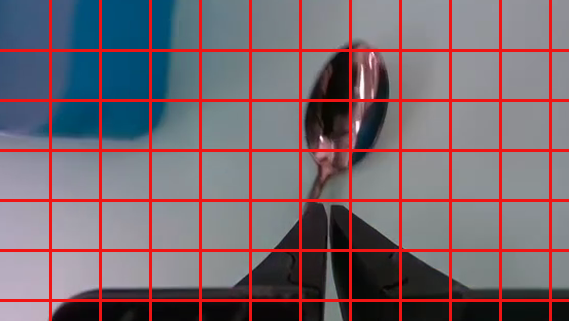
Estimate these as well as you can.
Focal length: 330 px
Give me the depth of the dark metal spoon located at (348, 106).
Roughly 13.4 centimetres.

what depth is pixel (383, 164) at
I'd estimate 14.6 centimetres.

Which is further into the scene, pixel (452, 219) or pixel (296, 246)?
Pixel (452, 219) is deeper.

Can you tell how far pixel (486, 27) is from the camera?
The camera is 14.3 centimetres from pixel (486, 27).

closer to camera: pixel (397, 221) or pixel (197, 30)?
Pixel (397, 221) is nearer the lens.

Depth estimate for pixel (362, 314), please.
Roughly 6.9 centimetres.

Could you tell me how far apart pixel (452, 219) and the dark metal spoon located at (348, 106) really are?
6.7 centimetres

